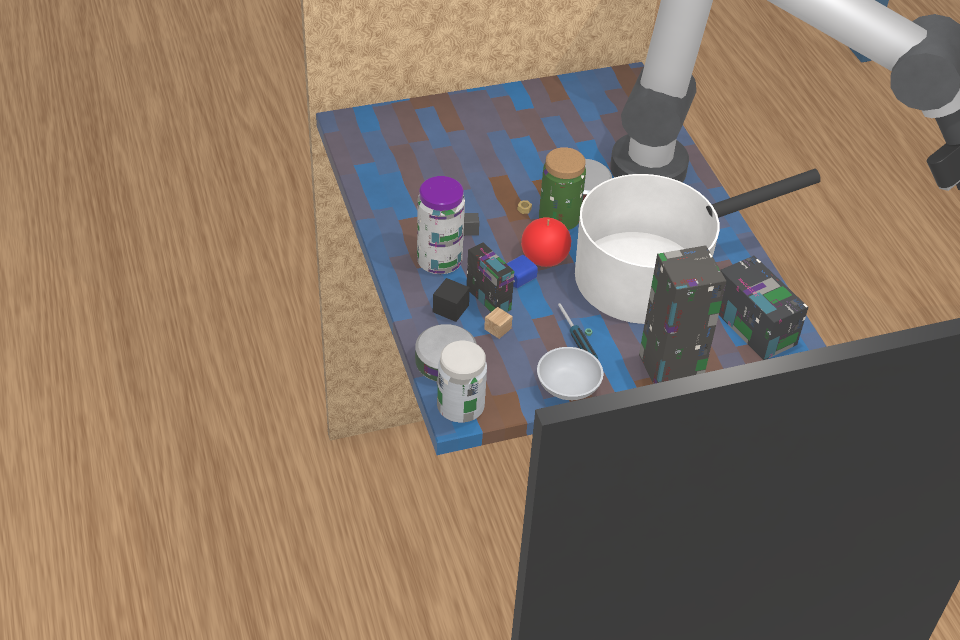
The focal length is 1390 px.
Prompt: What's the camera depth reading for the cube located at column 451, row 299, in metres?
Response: 1.96 metres or so.

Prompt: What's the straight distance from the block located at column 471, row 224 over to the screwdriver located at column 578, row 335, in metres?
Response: About 0.26 metres.

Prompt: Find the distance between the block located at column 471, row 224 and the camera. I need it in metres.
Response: 2.10 metres, roughly.

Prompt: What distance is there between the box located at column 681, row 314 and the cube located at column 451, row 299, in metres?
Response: 0.34 metres

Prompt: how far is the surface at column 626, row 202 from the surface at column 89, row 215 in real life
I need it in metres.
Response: The distance is about 1.75 metres.

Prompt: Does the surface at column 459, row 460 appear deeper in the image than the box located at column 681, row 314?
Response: yes

